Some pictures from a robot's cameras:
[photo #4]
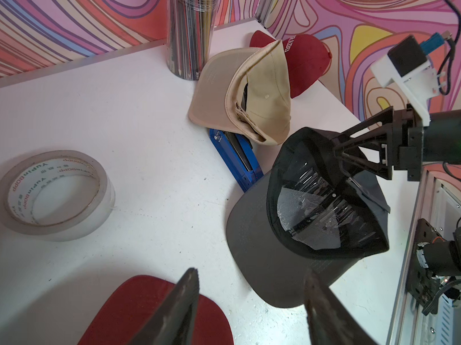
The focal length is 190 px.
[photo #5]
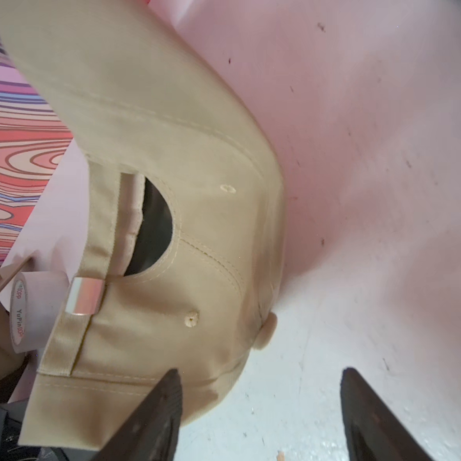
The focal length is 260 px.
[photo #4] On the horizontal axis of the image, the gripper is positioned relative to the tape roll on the right.
